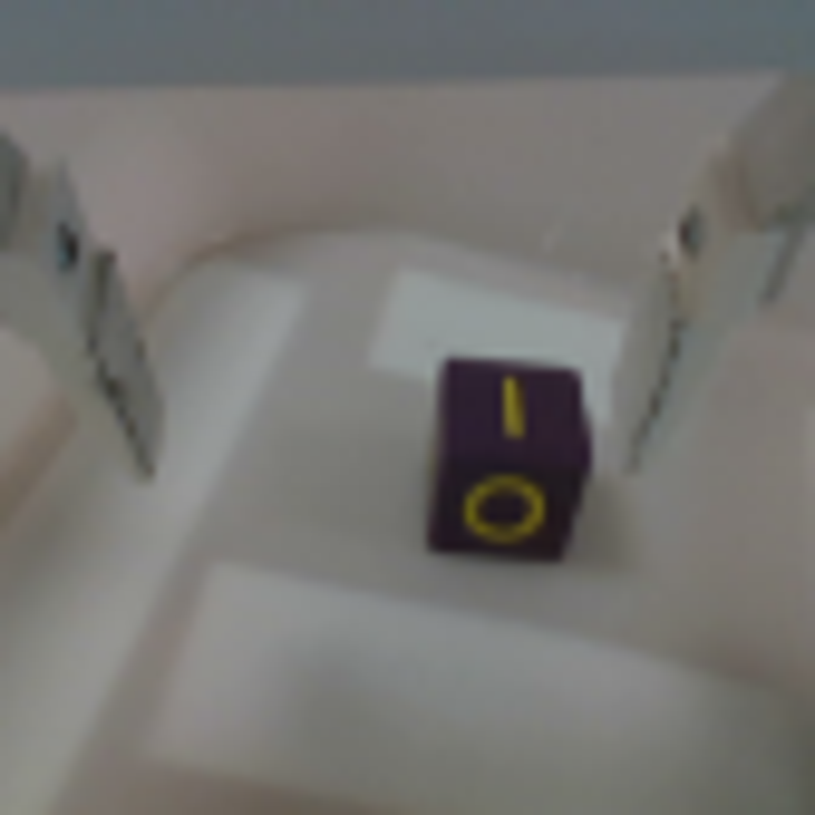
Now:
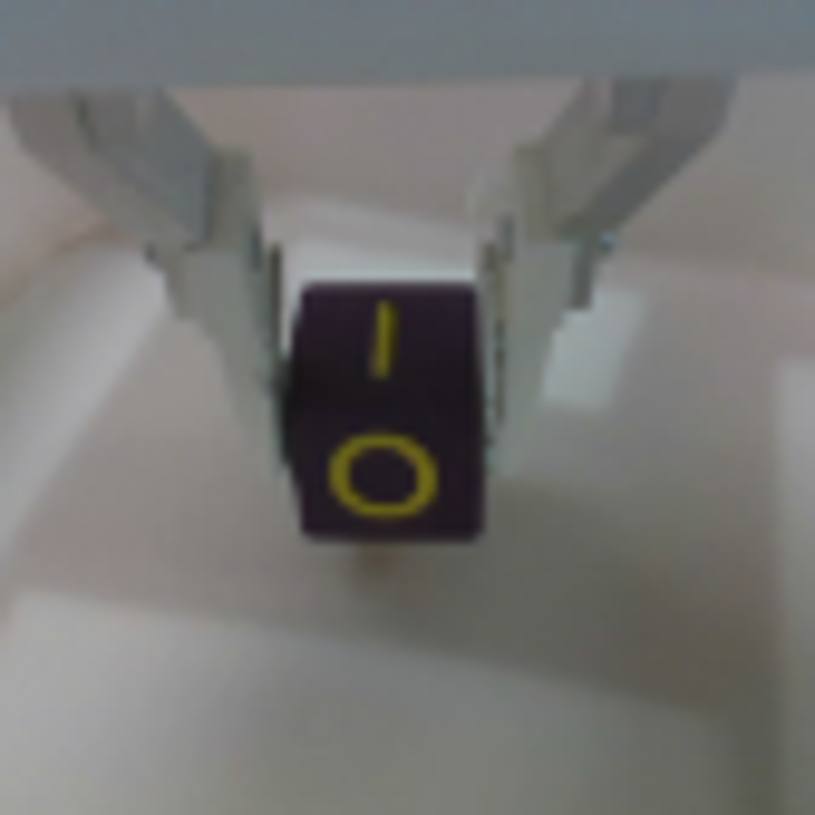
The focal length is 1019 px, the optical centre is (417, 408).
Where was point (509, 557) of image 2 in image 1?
[608, 564]
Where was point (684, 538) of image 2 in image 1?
[745, 556]
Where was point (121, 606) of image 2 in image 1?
[299, 585]
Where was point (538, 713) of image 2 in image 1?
[643, 691]
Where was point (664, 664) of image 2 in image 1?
[737, 658]
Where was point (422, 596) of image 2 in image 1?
[542, 592]
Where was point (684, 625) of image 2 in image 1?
[750, 627]
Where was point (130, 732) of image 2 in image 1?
[324, 689]
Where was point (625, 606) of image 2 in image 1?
[704, 609]
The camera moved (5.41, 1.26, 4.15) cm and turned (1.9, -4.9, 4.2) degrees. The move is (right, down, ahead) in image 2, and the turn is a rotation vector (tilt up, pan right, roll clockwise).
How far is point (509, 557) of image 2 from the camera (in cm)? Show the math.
Match in image 1: (608, 564)
Lens distortion: small
Corrected for the turn = (608, 564) rotated by (-1.9, 4.9, -4.2) degrees = (714, 584)
Disparity in x = 714 - 509 = 205 px
Pixels from centre = 714 - 417 = 297 px
Depth = (focal length · move right - pixels from centre · move ahead) / disparity = (1019 · 5.41 - 297 · 4.15) / 205 = (5512.79 - 1232.55) / 205 = 4280.24 / 205 = 20.9 cm
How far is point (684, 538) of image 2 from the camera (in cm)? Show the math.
Match in image 1: (745, 556)
Lens distortion: small
Corrected for the turn = (745, 556) rotated by (-1.9, 4.9, -4.2) degrees = (858, 567)
Disparity in x = 858 - 684 = 174 px
Pixels from centre = 858 - 417 = 441 px
Depth = (focal length · move right - pixels from centre · move ahead) / disparity = (1019 · 5.41 - 441 · 4.15) / 174 = (5512.79 - 1830.15) / 174 = 3682.64 / 174 = 21.2 cm
